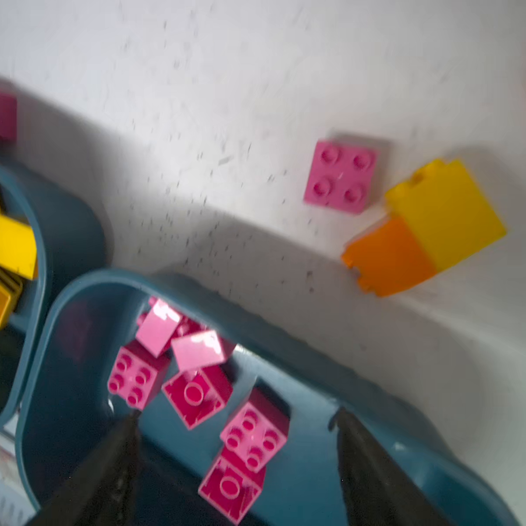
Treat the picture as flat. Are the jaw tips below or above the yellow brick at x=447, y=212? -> below
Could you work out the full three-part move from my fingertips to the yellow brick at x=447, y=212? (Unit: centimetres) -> 9.6 centimeters right, 4.4 centimeters up, 6.7 centimeters forward
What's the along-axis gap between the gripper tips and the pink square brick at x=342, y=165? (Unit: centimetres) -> 9.7 centimeters
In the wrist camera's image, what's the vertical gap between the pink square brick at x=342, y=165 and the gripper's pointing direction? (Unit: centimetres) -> 5.8 centimeters up
